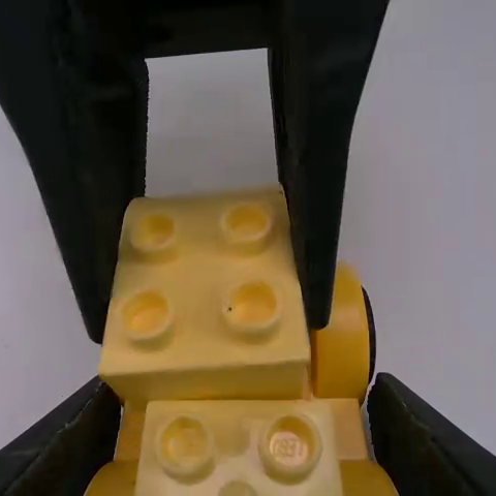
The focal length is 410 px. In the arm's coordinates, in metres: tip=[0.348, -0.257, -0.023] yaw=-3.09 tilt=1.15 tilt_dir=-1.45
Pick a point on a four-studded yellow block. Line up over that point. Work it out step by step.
Four-studded yellow block: pixel (204, 280)
Where the gripper would land: (239, 398)
Error right in the picture ≈ 0.000 m
Error up in the picture ≈ 0.010 m
Picture right, in the arm's axes = (cos(yaw), sin(yaw)) = (cos(-3.09), sin(-3.09)) = (-0.999, -0.052)
Picture up, in the arm's axes = (-sin(yaw), cos(yaw)) = (0.052, -0.999)
Move = error right · picture right + error up · picture up = 0.000 · (-0.999, -0.052) + 0.010 · (0.052, -0.999) = (0.001, -0.010) m
New position = tip + move = (0.348, -0.257) + (0.001, -0.010) = (0.349, -0.267) m
Length of the move = √(0.001² + (-0.010)²) = 0.010 m
Lined up before the move (within 0.02 m)? 0.010 < 0.02, so yes
